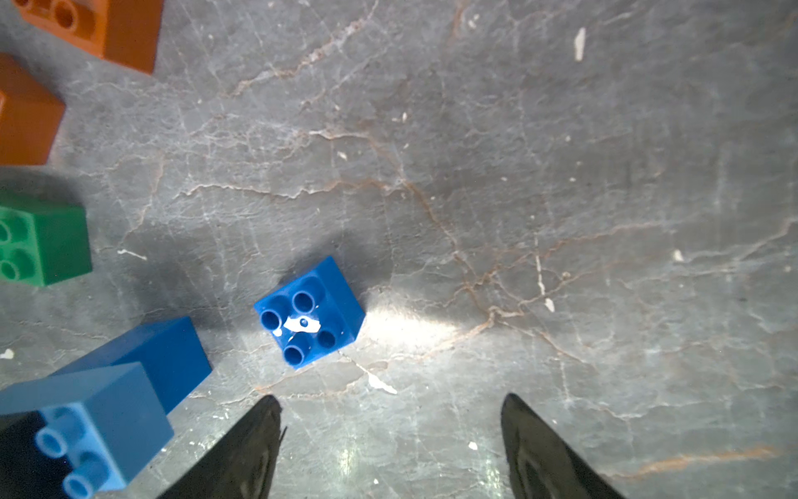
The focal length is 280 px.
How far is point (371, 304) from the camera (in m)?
0.128
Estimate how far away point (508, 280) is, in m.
0.117
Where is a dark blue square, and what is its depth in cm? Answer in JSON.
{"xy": [311, 314], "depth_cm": 10.8}
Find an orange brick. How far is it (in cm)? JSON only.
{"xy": [112, 28], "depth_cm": 9.5}
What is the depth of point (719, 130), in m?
0.096
